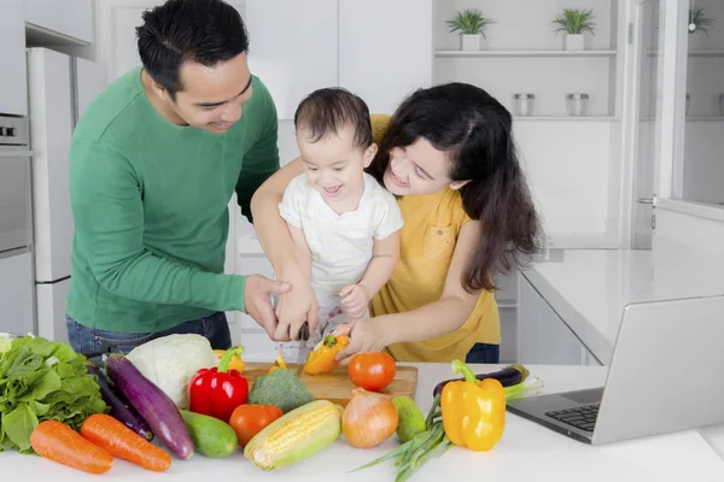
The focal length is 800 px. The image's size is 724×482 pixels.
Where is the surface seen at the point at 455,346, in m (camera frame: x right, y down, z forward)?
(0.23, 0.26, 1.96)

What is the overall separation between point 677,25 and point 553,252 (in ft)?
5.28

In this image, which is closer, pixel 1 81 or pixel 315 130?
pixel 315 130

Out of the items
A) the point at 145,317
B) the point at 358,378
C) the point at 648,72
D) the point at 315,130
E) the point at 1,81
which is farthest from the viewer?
the point at 648,72

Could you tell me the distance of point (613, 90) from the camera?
4.68 metres

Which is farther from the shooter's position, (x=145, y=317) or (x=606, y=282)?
(x=606, y=282)

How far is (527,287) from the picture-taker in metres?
3.33

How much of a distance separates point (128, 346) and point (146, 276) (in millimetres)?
326

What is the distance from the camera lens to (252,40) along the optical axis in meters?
4.07

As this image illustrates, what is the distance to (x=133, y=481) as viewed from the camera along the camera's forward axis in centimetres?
104

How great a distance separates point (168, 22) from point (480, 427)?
97 cm

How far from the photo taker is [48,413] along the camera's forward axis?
110 cm

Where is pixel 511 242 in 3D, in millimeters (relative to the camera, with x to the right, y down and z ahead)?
(342, 4, 1824)

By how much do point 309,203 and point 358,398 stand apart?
0.75m

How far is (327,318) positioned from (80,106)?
2.52 metres

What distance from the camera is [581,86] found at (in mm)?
4734

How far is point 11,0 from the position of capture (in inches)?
133

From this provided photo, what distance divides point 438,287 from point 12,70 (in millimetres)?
2381

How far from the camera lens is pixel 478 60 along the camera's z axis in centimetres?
470

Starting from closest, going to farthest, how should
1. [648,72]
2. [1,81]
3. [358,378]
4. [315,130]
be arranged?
[358,378], [315,130], [1,81], [648,72]

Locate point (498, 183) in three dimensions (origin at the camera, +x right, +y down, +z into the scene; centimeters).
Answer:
(30, -13, 176)

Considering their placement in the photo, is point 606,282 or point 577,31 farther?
point 577,31

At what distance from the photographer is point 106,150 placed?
165 cm
